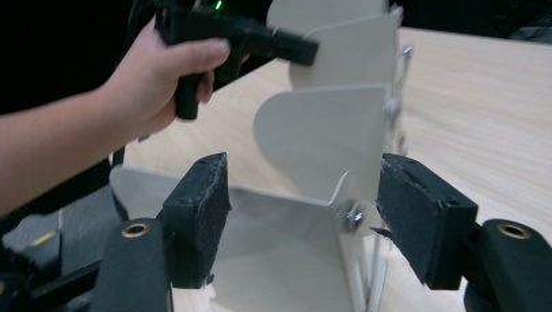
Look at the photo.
[request] The point at x=110, y=224 vs the point at x=266, y=86: is the first one farther from the camera? Reply YES or NO.
[reply] YES
[request] Is the gap between the camera and the point at x=286, y=54 smaller than 36 centimeters? Reply YES or NO.
[reply] YES
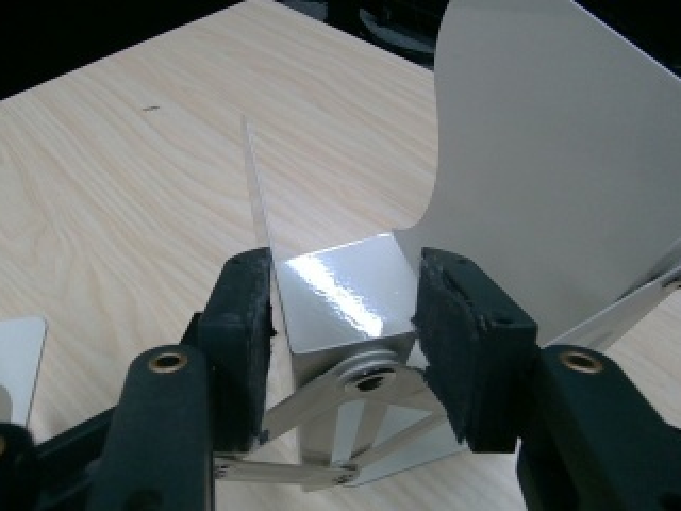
[request] The point at x=45, y=320 vs the point at x=243, y=52: is the first one farther from the camera? Reply YES or NO.
[reply] NO
[request] Is the gap between the camera and the point at x=118, y=99 smaller than 30 centimeters? Reply YES or NO.
[reply] NO
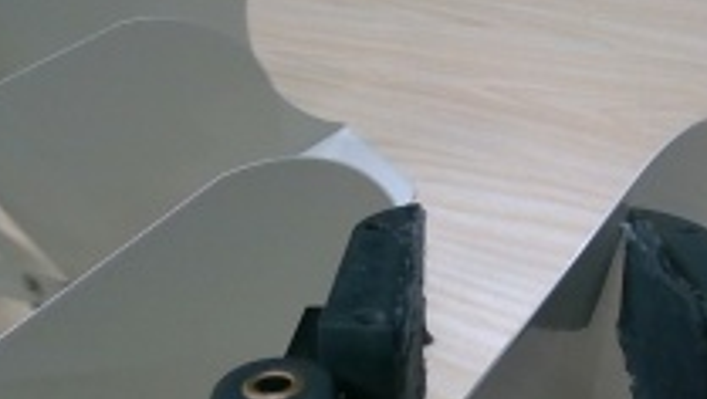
[request] The point at x=651, y=92 vs the point at x=488, y=346: is the first one farther from the camera? Reply YES or NO.
[reply] YES
[request] Is the gap between the camera and the point at x=627, y=49 smaller than 20 centimeters? Reply YES or NO.
[reply] NO
